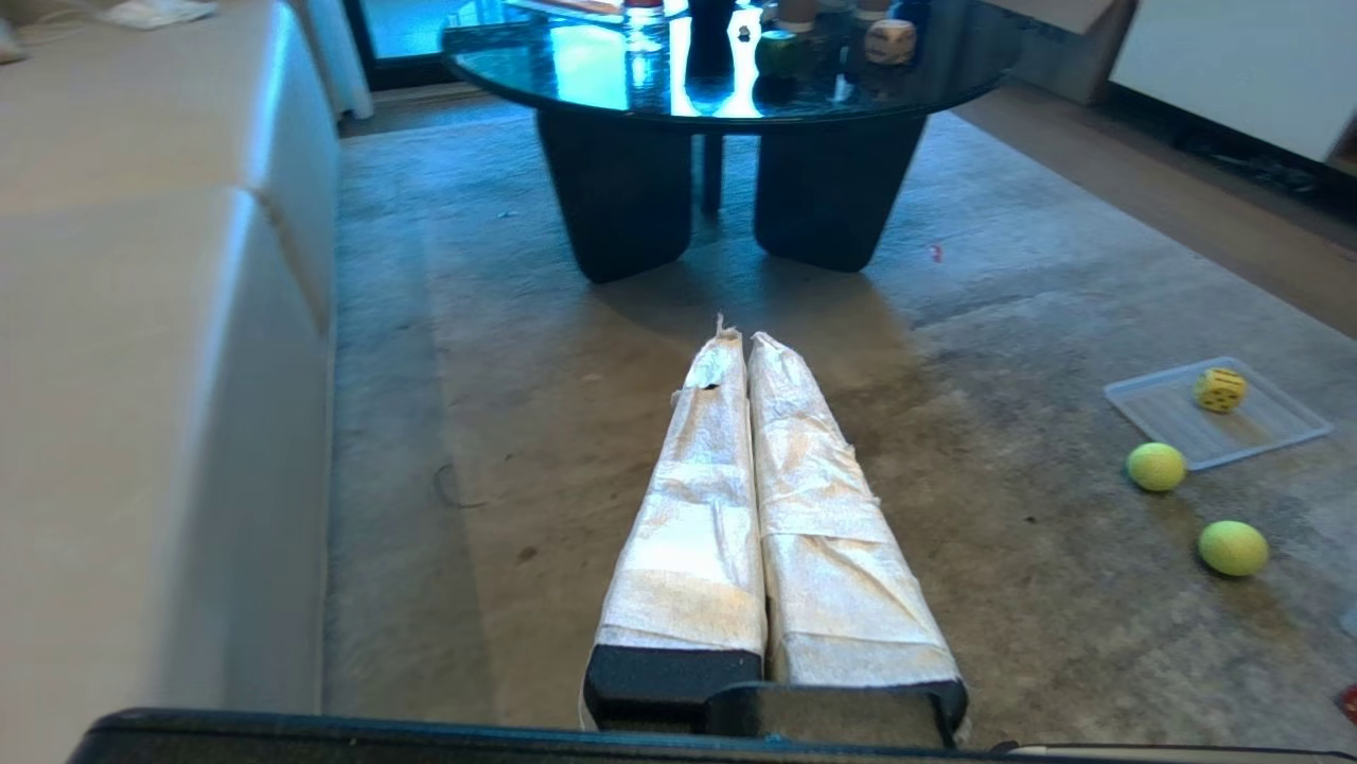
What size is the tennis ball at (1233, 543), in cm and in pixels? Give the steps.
True size ≈ 6.5 cm
Edge pixels: (1233, 521), (1233, 575)
Apparent size = 575 - 521 = 54 px
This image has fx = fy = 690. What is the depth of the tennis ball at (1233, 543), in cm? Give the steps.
Depth = focal length × true size / apparent size = 690 × 6.5 / 54 = 83.1 cm
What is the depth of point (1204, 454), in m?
1.00
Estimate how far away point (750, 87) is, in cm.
90.5
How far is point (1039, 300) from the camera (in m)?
1.30
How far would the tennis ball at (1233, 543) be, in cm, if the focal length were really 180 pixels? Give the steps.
Depth = focal length × true size / apparent size = 180 × 6.5 / 54 = 21.7 cm
